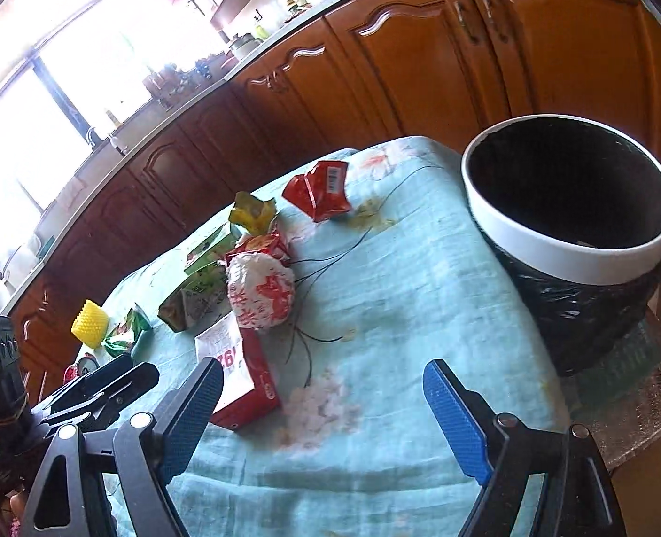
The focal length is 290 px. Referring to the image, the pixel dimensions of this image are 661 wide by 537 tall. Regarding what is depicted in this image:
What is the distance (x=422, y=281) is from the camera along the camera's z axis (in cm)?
19.1

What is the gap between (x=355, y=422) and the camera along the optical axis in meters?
0.15

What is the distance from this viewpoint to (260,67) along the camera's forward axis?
1.02 meters

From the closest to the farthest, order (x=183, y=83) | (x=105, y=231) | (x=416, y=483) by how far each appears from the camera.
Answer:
1. (x=416, y=483)
2. (x=105, y=231)
3. (x=183, y=83)

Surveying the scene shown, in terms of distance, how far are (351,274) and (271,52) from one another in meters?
1.11

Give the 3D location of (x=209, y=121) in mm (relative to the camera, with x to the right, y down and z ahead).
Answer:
(-633, -790, 1313)

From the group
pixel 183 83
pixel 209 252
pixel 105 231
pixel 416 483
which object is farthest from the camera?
pixel 183 83

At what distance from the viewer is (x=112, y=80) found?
1.28m

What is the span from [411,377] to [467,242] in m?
0.10

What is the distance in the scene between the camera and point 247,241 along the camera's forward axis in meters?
0.30

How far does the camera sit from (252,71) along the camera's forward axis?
1.07 meters

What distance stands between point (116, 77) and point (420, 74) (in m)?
2.04

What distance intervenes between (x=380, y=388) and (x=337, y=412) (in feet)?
0.10

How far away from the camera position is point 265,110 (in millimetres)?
1275

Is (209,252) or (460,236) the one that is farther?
(209,252)

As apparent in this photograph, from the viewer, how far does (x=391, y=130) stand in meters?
0.89

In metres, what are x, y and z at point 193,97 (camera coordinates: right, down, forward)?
(-0.863, -1.115, 1.477)

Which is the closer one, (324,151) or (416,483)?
(416,483)

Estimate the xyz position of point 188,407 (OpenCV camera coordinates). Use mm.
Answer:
(-46, 44, 78)

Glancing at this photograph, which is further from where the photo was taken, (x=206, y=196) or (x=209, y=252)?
(x=206, y=196)

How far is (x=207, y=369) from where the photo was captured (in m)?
0.10

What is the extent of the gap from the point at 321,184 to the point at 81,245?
1.54 metres

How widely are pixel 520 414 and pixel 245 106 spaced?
168.4 centimetres
